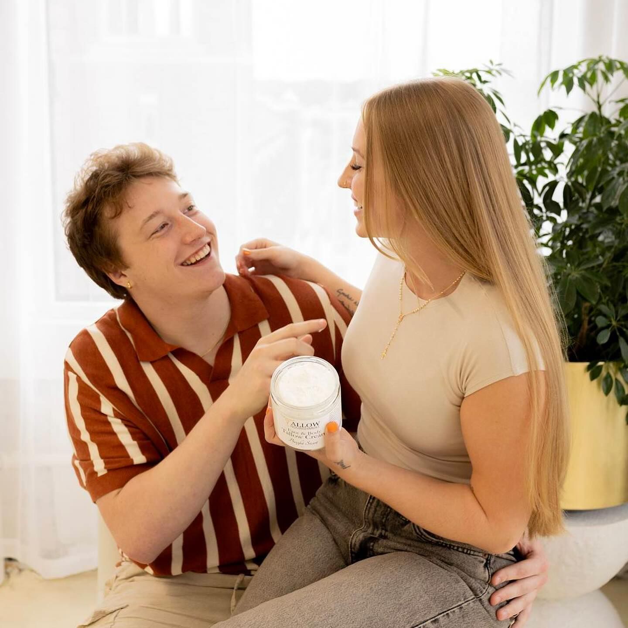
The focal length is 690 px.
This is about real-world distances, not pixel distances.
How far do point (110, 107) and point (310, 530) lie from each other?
1345 mm

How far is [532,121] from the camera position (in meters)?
2.05

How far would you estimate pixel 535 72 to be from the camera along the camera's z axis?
201cm

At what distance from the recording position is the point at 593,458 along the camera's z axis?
63.4 inches

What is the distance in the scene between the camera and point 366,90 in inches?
78.2

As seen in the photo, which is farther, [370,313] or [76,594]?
[76,594]

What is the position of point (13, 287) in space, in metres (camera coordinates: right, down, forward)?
(-0.88, -0.08, 2.03)

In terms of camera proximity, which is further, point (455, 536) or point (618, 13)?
point (618, 13)

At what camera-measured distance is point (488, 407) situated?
38.6 inches

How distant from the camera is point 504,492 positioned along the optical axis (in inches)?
39.5

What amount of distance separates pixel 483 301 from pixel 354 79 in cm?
118

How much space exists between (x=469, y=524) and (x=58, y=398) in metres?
1.49

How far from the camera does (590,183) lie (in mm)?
1643

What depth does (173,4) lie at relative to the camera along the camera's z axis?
6.32ft

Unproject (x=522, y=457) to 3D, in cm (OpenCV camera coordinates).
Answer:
(29, 20, 98)

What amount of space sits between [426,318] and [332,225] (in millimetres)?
1039

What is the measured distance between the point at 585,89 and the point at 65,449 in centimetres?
179

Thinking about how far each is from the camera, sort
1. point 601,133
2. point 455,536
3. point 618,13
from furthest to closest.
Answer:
point 618,13, point 601,133, point 455,536

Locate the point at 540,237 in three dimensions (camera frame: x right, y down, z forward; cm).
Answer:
(54, -18, 167)

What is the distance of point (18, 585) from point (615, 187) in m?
2.06

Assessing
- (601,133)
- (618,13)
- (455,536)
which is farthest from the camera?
(618,13)

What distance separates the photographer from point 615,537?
5.12ft
